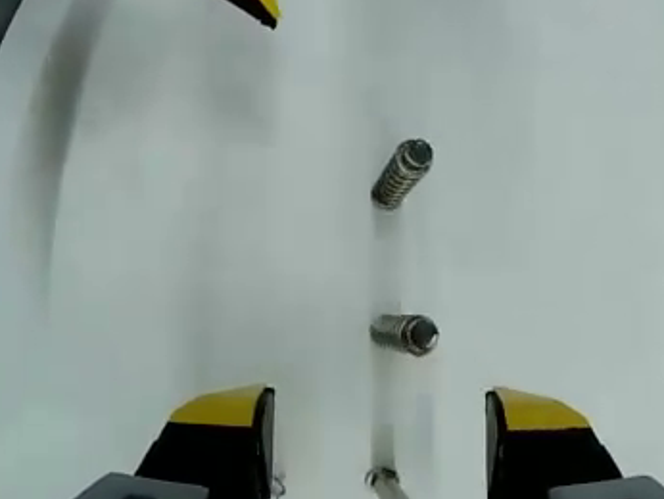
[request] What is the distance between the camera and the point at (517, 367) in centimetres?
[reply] 20.0 cm
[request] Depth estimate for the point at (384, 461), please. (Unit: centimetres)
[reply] 18.5 cm
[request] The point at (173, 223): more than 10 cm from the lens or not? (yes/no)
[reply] yes
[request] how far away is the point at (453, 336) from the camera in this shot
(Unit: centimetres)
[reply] 20.0 cm
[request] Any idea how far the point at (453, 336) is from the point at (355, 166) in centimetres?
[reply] 10.3 cm
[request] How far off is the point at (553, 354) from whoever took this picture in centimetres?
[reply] 20.4 cm
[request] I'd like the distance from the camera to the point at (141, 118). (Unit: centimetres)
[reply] 20.2 cm
